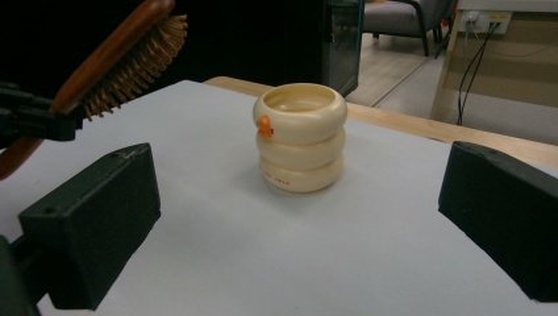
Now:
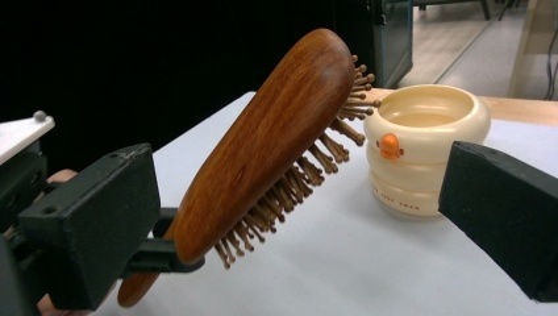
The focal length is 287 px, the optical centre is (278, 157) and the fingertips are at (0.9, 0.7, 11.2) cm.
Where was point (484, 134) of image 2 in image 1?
[341, 123]
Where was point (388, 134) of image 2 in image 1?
[264, 116]
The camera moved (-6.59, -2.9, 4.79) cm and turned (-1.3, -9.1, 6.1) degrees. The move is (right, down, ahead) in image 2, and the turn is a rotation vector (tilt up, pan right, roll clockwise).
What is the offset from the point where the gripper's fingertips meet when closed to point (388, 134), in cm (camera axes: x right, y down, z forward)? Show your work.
Match in image 1: (264, 116)
Lens distortion: small
With the camera's turn undone = (264, 116) rotated by (1.3, 9.1, -6.1) degrees = (305, 108)
Disparity in x = 305 - 388 = -83 px
Pixels from centre = 305 - 278 = 27 px
Depth = (focal length * move right - pixels from centre * move ahead) / disparity = (287 * (-6.59) - 27 * 4.79) / (-83) = (-1891.33 - 129.33) / (-83) = -2020.66 / (-83) = 24.3 cm
Right of the camera = (x - centre x) * depth / focal length = (388 - 278) * 24.3 / 287 = 9.3 cm
Down from the camera = (y - centre y) * depth / focal length = (134 - 157) * 24.3 / 287 = -1.9 cm
Offset = (right, down, depth) - fingertips = (9.3, -1.9, 24.3) - (0.9, 0.7, 11.2) = (8.4, -2.6, 13.1) cm
Between the fingers? no
